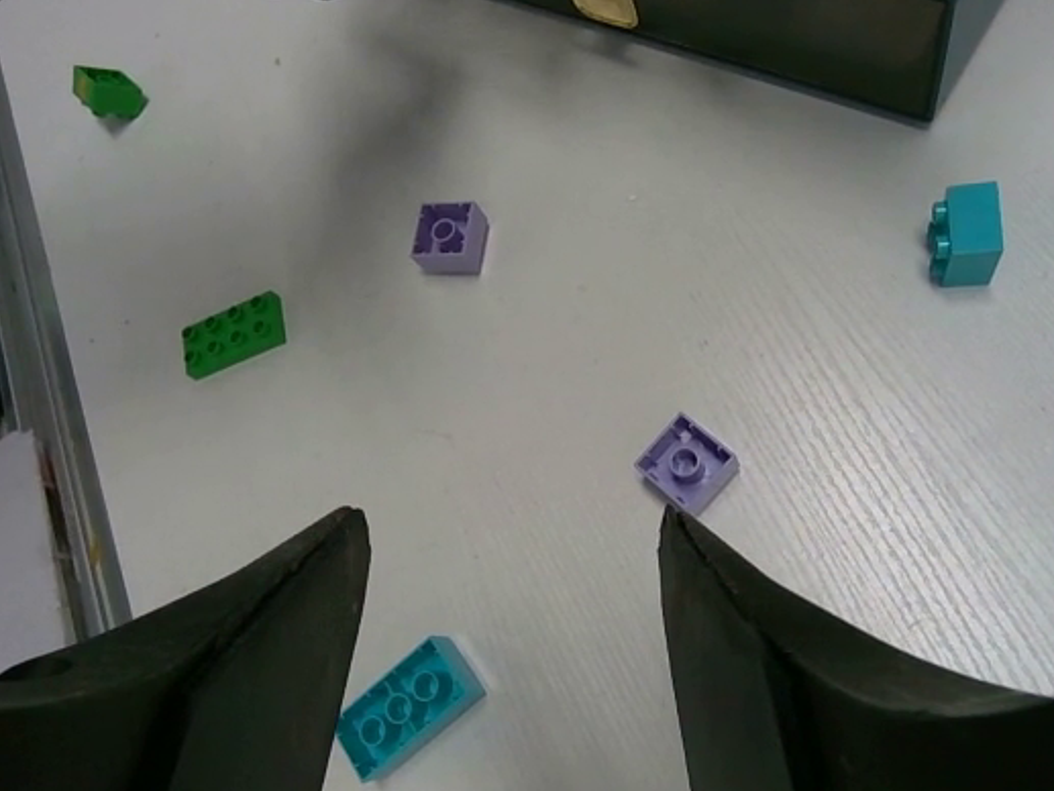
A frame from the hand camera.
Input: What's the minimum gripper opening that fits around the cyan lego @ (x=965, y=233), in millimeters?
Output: 29 millimeters
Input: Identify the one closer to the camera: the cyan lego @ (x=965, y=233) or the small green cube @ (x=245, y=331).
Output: The cyan lego
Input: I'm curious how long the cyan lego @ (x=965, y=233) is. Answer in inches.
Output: 1.6 inches
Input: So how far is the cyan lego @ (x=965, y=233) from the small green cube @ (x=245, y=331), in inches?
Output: 14.6 inches
